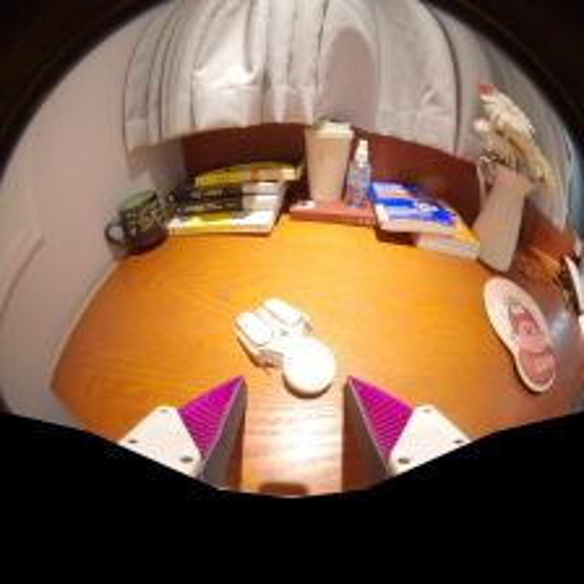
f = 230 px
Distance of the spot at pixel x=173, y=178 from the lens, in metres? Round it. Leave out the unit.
0.48
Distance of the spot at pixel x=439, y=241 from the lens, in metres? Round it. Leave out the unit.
0.34
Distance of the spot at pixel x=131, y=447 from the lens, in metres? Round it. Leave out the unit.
0.06
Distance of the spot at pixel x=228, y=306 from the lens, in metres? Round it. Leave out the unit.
0.27
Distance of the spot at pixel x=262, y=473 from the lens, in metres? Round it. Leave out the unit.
0.14
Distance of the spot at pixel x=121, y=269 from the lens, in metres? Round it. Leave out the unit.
0.33
